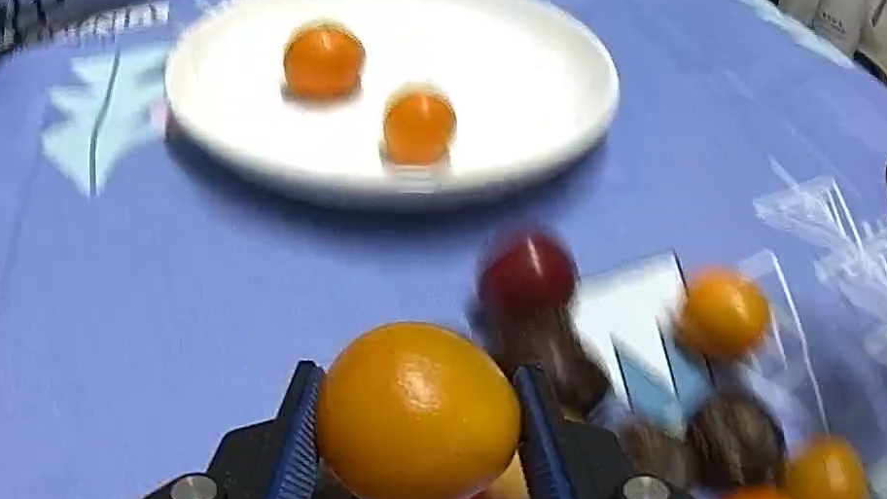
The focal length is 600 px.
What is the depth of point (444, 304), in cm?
24.1
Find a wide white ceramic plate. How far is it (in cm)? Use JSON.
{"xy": [524, 89], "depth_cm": 35.9}
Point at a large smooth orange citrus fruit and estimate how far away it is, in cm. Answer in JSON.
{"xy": [417, 414], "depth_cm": 10.0}
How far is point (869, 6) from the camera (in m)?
1.12
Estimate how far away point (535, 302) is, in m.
0.21
